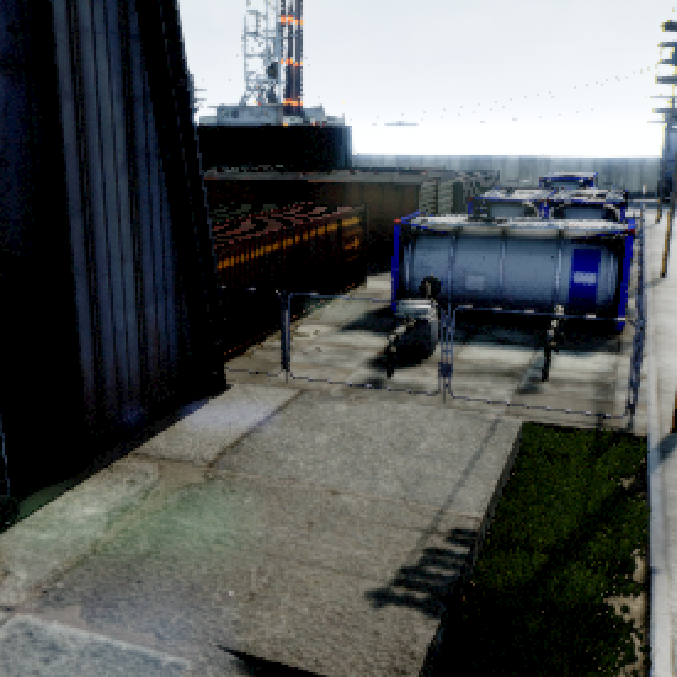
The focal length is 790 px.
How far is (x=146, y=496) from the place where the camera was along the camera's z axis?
11547 mm

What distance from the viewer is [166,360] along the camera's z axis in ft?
48.0

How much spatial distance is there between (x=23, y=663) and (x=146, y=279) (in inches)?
291

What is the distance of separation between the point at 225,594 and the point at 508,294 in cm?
1684

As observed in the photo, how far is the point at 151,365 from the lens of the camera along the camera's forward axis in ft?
46.5

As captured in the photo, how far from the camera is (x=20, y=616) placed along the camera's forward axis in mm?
8573

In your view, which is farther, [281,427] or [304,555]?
[281,427]

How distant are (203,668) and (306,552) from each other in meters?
2.48

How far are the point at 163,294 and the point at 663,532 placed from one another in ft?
30.0

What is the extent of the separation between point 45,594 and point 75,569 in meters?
0.58

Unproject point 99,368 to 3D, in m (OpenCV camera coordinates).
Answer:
(-3.95, 0.51, 12.71)

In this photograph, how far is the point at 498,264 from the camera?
942 inches

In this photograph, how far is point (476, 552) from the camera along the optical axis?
10.9 metres

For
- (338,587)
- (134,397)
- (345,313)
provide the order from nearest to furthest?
(338,587) → (134,397) → (345,313)

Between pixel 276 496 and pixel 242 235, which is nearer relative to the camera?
pixel 276 496

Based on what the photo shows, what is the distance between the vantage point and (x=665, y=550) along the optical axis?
11393 mm

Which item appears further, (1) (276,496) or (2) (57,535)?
(1) (276,496)

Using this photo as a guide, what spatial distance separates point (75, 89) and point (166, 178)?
2.74 m

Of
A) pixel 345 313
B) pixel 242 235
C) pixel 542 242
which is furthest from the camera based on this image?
pixel 345 313

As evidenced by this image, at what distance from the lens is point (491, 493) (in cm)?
1189

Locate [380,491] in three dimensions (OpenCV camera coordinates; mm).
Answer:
(595, 2322, 11889)

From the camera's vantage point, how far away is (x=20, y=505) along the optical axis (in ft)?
36.2

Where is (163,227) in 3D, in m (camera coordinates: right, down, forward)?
(-3.21, -1.98, 14.14)
